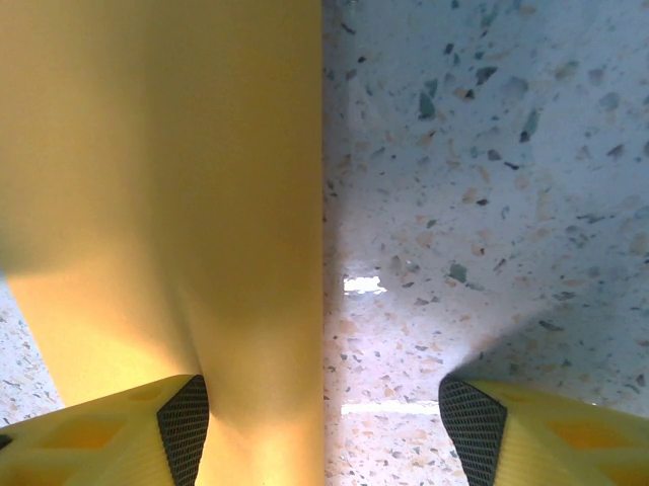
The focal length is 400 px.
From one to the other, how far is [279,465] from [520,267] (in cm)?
7.9

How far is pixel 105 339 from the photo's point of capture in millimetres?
108

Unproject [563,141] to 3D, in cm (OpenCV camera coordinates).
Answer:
(3.7, -1.7, 6.1)

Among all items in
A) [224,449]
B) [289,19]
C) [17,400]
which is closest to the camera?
[289,19]

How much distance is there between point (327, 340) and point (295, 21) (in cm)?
6.4

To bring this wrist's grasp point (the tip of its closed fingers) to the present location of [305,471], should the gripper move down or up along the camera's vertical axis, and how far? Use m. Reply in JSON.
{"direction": "down", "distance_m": 0.027}

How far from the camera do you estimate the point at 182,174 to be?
77 mm

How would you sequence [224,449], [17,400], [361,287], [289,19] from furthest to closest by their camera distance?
[17,400] > [224,449] > [361,287] > [289,19]

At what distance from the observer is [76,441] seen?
0.069 meters

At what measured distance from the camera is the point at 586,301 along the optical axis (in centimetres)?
7.2

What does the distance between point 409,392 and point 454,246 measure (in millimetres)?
40

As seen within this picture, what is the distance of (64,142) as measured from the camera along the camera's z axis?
0.269 feet

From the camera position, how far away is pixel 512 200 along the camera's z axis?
0.067 meters

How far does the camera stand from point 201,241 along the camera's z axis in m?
0.082

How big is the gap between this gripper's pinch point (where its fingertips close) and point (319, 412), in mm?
12

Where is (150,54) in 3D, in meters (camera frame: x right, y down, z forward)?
(-0.030, -0.034, 0.068)

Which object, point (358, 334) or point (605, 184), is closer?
point (605, 184)

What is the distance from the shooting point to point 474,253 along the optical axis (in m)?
0.073

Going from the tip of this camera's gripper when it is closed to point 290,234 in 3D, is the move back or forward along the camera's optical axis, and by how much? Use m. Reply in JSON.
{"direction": "back", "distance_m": 0.017}

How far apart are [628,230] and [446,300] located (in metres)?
0.032

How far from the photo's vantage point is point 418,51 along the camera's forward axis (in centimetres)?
6.0

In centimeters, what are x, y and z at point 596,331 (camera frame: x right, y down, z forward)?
(5.1, 1.6, 7.5)

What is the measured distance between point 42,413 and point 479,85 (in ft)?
0.553

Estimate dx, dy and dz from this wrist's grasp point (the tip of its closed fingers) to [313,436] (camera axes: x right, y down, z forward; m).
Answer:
(-0.005, 0.015, 0.010)

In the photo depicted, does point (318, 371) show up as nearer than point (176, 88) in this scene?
No

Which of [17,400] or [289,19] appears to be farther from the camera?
[17,400]
